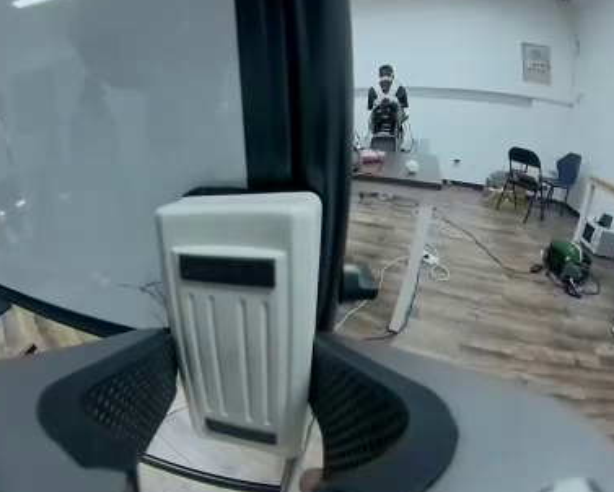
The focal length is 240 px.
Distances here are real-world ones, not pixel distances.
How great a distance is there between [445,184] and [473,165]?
540 mm

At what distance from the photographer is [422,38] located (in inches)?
111.16

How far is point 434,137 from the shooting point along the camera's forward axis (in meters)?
3.532

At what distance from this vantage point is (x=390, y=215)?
2620 mm

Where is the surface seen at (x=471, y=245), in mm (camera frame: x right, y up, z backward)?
(1427, -24, -2062)

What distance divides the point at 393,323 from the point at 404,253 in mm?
817

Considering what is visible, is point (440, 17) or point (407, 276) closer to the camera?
point (407, 276)

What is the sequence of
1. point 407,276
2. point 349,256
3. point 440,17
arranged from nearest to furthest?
point 407,276
point 349,256
point 440,17

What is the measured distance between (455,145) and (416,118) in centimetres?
72.6

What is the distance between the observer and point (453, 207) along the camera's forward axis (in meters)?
2.851

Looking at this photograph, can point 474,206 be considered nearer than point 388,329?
No

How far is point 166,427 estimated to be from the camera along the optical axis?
0.772 m

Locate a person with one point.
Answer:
(385,101)

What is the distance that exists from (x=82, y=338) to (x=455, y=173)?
475.3cm

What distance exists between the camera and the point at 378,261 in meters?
1.859

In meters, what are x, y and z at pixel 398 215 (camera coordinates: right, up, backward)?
(0.965, 0.299, -2.621)

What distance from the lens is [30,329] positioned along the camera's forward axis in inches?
35.94

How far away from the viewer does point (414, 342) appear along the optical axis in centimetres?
121.8

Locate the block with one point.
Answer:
(236, 313)
